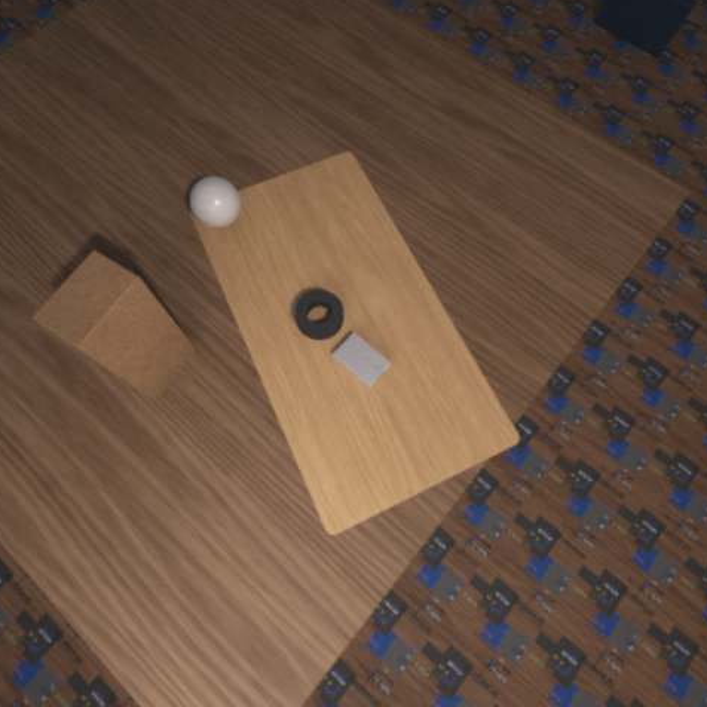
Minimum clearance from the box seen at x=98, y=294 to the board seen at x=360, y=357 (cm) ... 17.5
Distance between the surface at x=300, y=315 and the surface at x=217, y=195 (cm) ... 19.0
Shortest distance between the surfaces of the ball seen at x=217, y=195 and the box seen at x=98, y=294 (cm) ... 14.9
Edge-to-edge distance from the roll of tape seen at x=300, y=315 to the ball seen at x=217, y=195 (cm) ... 14.7
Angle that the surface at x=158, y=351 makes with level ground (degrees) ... 90
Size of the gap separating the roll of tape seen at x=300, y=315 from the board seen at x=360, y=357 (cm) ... 1.8
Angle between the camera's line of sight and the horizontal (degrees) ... 70
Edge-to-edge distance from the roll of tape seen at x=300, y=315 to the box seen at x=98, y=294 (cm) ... 13.2
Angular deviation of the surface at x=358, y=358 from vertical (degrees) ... 89
